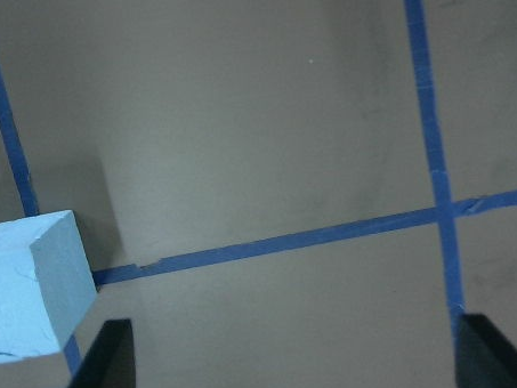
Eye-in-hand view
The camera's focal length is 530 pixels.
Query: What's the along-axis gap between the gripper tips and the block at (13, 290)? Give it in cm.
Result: approximately 10.6 centimeters
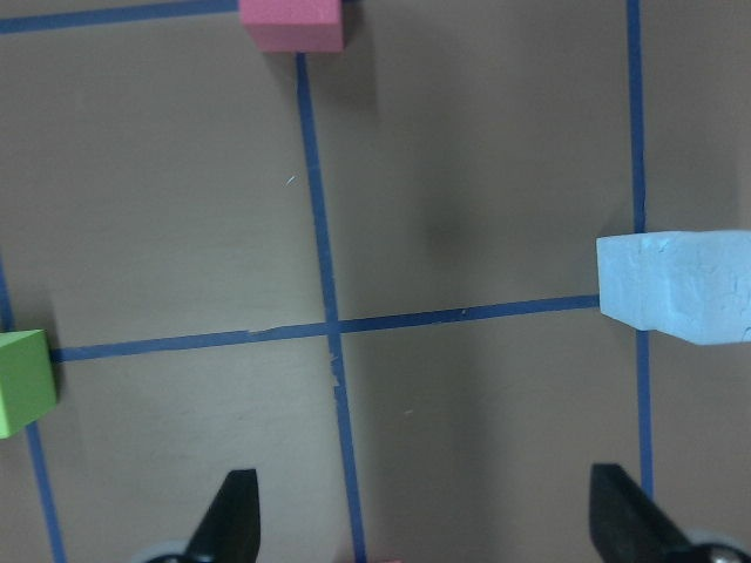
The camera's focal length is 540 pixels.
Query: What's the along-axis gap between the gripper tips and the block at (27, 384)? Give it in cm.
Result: approximately 21.0 centimeters
